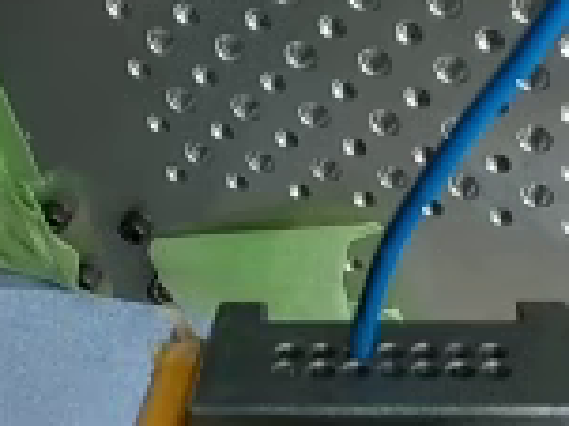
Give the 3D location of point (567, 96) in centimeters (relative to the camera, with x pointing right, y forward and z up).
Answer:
(6.8, 27.1, 2.8)

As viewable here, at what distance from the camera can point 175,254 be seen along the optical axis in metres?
0.37

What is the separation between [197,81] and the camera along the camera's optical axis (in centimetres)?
31.4

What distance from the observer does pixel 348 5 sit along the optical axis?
275mm

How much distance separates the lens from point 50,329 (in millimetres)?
427

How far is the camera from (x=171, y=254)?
0.37m

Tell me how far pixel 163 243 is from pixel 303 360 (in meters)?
0.25

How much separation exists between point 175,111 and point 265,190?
36 mm

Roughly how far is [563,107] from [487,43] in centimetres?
2.5

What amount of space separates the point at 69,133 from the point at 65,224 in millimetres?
43

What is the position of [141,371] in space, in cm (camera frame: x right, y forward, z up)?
(-5.4, 43.2, -6.0)

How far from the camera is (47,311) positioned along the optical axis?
1.383 ft

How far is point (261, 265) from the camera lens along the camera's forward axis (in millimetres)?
349

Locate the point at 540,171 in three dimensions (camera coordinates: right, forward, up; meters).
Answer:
(0.067, 0.291, 0.011)

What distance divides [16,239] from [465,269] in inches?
6.44

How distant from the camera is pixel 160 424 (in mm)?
119

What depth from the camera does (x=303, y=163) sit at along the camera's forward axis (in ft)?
1.05
